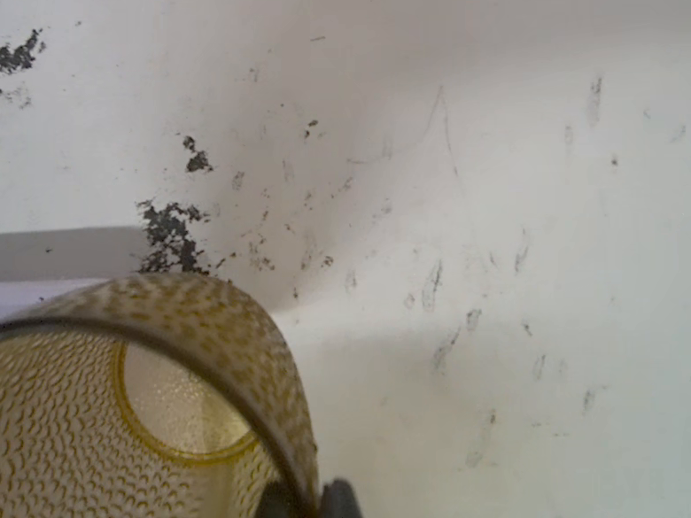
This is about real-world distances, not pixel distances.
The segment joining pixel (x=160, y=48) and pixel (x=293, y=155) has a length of 59 mm.
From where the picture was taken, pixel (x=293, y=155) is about 196 mm away.
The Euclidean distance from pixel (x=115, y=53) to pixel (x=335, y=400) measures 134 mm.
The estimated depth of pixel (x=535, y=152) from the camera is 187 mm.
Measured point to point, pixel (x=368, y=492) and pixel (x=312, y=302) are 59 mm apart.
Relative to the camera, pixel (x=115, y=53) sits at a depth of 198 mm.
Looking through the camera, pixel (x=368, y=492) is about 204 mm away.
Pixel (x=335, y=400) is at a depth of 202 mm.
